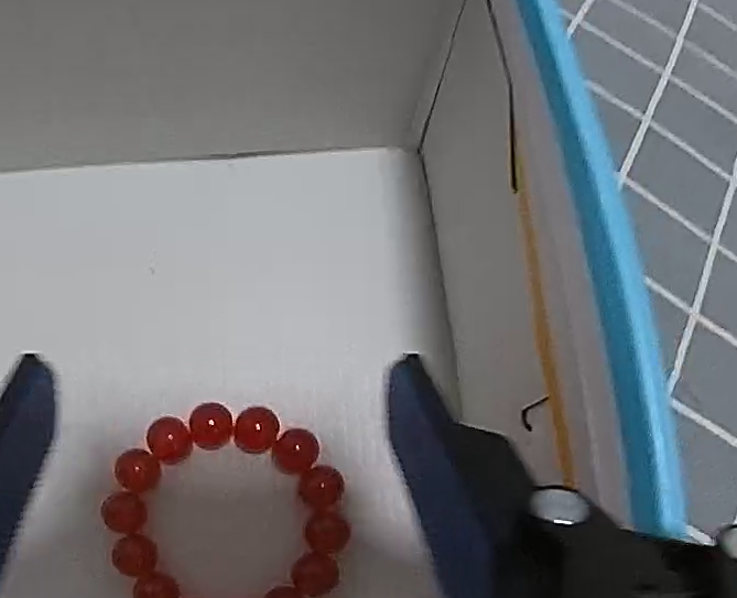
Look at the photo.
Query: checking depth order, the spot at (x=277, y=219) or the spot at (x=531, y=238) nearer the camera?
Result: The spot at (x=531, y=238).
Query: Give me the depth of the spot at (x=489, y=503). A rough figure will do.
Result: 9 centimeters.
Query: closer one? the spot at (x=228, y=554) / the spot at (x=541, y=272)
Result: The spot at (x=541, y=272).
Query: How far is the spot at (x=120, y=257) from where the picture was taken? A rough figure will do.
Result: 22 centimeters.
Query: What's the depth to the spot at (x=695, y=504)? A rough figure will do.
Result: 22 centimeters.
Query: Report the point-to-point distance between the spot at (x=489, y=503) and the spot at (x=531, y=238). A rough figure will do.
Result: 7 centimeters.
